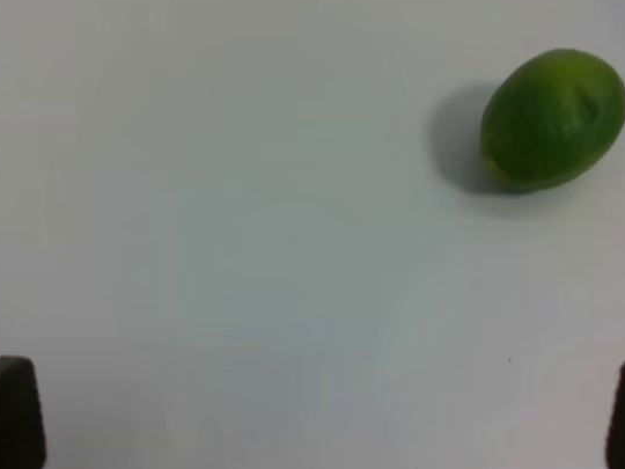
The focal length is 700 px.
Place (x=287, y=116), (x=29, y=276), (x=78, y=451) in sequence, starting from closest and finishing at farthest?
1. (x=78, y=451)
2. (x=29, y=276)
3. (x=287, y=116)

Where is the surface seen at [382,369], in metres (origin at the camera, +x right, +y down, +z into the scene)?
(0.036, 0.070, 0.362)

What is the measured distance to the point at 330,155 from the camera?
42.4cm

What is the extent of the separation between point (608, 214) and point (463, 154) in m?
0.089

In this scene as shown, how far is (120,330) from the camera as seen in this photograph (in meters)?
0.369

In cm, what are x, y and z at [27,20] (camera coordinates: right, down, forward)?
(-18.7, -14.1, 46.2)

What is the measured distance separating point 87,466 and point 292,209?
17.2cm

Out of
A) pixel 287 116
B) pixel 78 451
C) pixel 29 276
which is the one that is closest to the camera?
pixel 78 451

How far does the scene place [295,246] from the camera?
0.396 m

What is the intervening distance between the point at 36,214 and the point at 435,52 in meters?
0.267

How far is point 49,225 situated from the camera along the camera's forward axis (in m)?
0.397

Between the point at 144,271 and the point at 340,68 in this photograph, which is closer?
the point at 144,271

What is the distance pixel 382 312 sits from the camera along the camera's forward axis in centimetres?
37.8

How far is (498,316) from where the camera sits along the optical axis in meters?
0.378

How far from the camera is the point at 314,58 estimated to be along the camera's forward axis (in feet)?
1.493

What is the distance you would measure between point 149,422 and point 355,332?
0.371ft

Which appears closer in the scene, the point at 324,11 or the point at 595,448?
the point at 595,448

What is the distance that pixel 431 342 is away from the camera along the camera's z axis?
1.212 ft

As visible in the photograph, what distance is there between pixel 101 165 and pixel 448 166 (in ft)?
0.679

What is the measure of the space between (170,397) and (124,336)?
1.67 inches

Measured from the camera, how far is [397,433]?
345 millimetres

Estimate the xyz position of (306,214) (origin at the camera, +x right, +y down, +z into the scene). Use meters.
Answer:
(-0.004, -0.011, 0.405)
